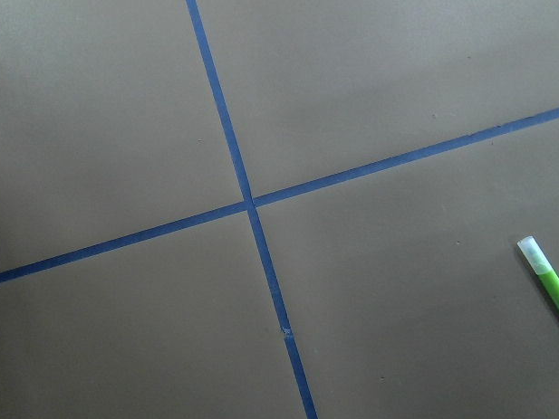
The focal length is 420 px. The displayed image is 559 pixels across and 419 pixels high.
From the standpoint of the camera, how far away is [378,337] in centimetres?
41.7

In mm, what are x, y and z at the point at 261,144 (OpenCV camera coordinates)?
(-19, -67, 434)

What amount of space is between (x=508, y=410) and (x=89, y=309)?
42.7cm

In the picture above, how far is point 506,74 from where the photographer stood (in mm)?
433

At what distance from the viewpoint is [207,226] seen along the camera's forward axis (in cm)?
42.9

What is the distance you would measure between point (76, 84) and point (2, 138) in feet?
0.32

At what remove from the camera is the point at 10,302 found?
0.43 m

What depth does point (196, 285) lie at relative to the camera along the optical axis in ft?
1.39

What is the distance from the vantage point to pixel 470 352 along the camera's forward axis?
414mm

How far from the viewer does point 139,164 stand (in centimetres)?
43.5

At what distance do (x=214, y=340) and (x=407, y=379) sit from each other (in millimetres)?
194

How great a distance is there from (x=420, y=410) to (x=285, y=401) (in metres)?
0.13

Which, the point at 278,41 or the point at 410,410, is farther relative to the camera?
the point at 278,41

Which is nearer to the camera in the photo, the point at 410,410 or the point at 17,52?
the point at 410,410

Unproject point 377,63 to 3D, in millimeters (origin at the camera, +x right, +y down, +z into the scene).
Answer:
(101, -151, 436)

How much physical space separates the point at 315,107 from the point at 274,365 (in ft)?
0.87

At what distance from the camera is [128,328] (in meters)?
0.42

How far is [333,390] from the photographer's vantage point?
41.5 centimetres

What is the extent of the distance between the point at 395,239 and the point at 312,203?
0.09m

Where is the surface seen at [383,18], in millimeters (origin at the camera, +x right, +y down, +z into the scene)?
(108, -199, 439)
